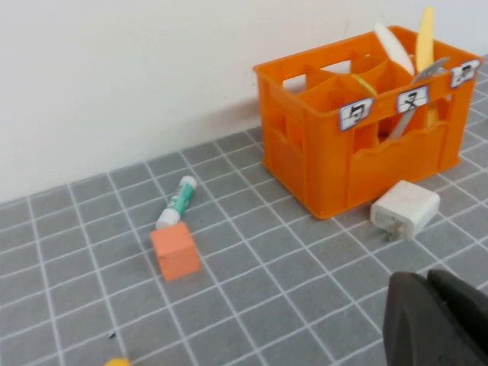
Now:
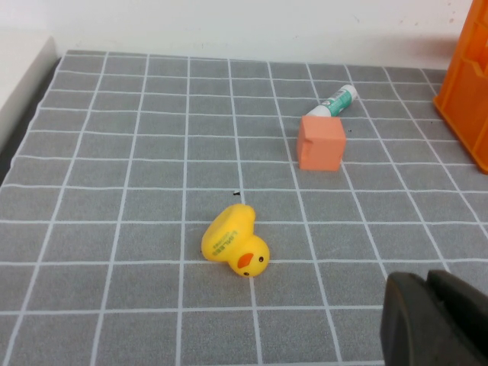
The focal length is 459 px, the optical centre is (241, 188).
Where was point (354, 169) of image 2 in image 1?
[213, 261]
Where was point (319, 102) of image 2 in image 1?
[166, 200]
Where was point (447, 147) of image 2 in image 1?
[285, 205]
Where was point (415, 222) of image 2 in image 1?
[277, 295]
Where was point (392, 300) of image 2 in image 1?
on the gripper
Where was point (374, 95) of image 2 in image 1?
[212, 174]
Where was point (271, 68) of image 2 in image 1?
[112, 179]
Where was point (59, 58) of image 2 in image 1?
out of view
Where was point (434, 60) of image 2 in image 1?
[253, 120]
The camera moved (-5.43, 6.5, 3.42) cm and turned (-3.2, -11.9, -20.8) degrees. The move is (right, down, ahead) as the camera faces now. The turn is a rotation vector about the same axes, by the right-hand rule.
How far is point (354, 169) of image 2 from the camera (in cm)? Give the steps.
In image 1: (213, 261)
Lens distortion: small
Without the rotation = (213, 261) rotated by (3.2, 11.9, 20.8) degrees = (287, 238)
Shift in y = 238 − 169 = 69 px
Pixels from centre = 238 − 188 = 50 px
Depth = (focal length × move down − pixels from centre × move ahead) ÷ shift = (459 × 6.5 − 50 × 3.42) ÷ 69 = (2983.5 − 171) ÷ 69 = 2812.5 ÷ 69 = 40.8 cm
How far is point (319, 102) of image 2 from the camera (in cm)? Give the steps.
In image 1: (166, 200)
Lens distortion: small
Without the rotation = (166, 200) rotated by (3.2, 11.9, 20.8) degrees = (265, 165)
Shift in y = 165 − 102 = 63 px
Pixels from centre = 165 − 188 = -23 px
Depth = (focal length × move down − pixels from centre × move ahead) ÷ shift = (459 × 6.5 − (-23) × 3.42) ÷ 63 = (2983.5 − (-78.66)) ÷ 63 = 3062.16 ÷ 63 = 48.6 cm
